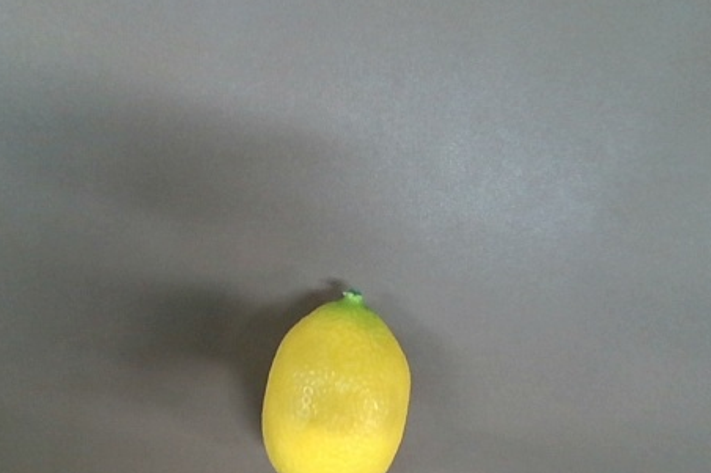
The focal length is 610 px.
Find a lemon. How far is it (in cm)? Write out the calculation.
Location: (338, 382)
Edges: (268, 382), (406, 407)
Size in pixels = sqrt((406 - 268)**2 + (407 - 382)**2) = 140 px
True size ~ 5.8 cm
Distance from the camera = focal length * true size / size in pixels = 610 * 5.8 / 140 = 25.3 cm
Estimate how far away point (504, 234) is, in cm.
27.8
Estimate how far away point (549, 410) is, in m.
0.299
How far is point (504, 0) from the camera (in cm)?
25.4
